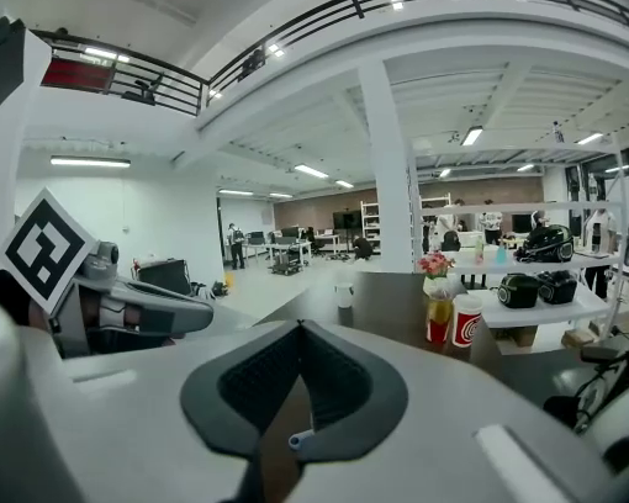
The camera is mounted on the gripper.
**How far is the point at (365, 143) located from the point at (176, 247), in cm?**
Estimated: 386.3 cm.

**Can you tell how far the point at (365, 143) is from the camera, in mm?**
Roughly 2740 mm.

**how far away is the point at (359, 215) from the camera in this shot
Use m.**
Roughly 5.641 m.

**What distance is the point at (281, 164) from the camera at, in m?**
About 3.804 m.

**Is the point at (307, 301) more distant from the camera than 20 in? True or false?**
True

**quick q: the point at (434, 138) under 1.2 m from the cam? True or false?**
False

